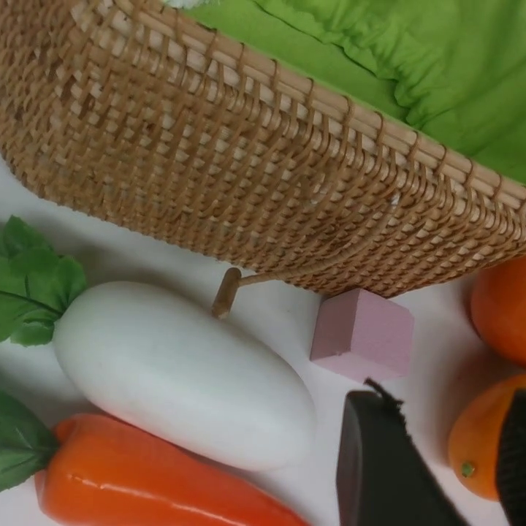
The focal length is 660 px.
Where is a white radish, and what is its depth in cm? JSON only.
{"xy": [166, 366], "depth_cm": 26.2}
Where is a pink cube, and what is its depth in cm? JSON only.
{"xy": [360, 348], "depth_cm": 32.6}
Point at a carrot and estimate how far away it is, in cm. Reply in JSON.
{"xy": [120, 479], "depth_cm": 25.2}
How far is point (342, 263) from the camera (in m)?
0.318
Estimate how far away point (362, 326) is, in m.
0.331
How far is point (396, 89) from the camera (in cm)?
39.7
